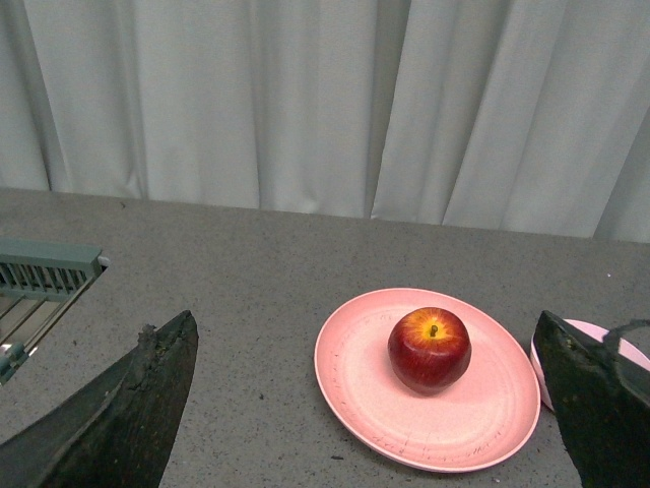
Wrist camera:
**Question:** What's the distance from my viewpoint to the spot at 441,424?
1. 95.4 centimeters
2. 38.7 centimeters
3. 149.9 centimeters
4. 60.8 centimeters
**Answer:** 2

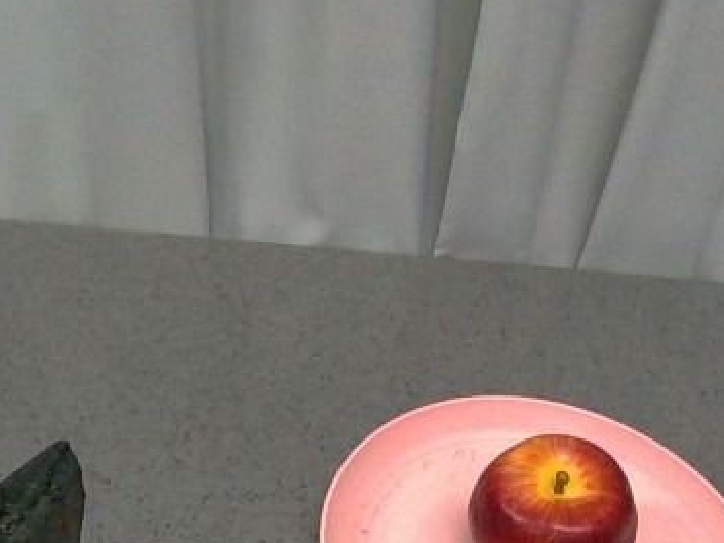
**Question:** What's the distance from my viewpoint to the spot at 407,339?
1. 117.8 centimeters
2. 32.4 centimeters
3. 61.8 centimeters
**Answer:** 3

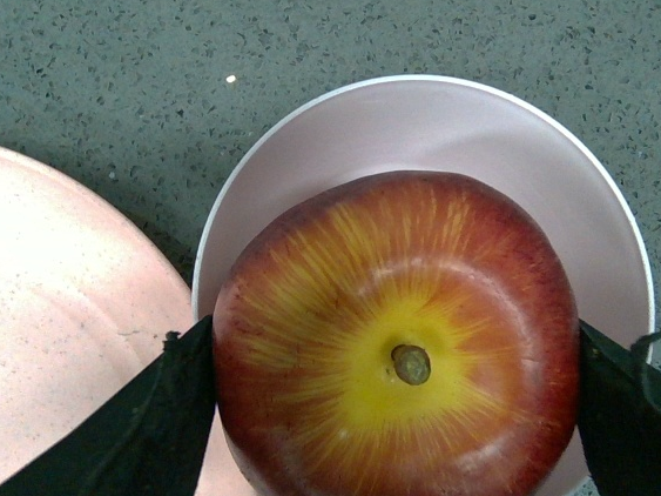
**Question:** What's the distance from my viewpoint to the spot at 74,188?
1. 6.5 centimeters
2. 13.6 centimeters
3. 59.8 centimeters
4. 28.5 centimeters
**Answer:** 2

